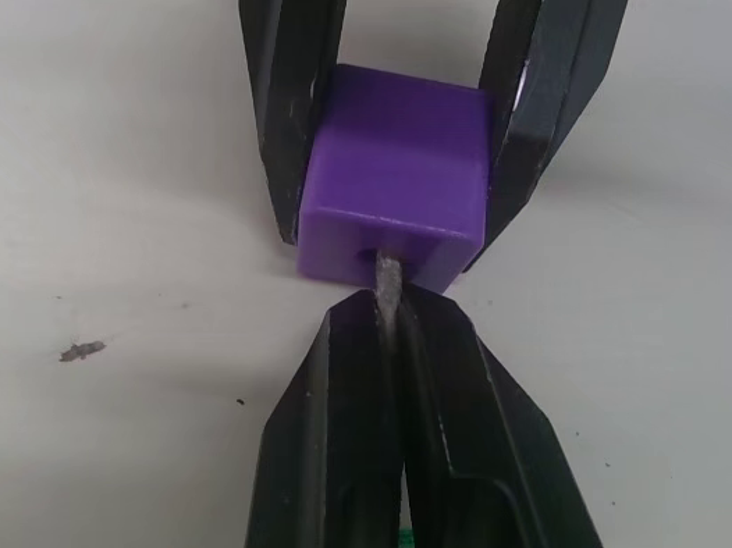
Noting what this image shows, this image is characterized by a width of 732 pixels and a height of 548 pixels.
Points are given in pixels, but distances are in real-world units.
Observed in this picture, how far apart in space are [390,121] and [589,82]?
0.100 feet

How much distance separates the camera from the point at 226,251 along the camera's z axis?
102 mm

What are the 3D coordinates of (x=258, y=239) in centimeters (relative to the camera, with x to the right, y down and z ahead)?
(-2.1, -0.7, 10.4)

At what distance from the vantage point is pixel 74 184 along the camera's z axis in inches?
4.08

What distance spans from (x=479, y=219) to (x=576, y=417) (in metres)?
0.04

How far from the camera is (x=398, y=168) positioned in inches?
3.42

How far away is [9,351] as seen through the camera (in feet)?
0.29

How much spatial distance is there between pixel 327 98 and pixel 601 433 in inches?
2.92

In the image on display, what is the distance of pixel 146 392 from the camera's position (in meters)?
0.09

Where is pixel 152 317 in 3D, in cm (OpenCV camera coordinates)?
(-3.8, 0.8, 9.5)

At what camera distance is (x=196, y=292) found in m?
0.10

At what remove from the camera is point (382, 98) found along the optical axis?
0.301ft

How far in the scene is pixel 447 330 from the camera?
7.7cm

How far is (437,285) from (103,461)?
6.1cm

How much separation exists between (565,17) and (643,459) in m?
0.07

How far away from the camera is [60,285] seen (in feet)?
0.31

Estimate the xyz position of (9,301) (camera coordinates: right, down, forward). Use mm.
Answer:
(-63, 5, 93)

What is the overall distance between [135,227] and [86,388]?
0.101 ft
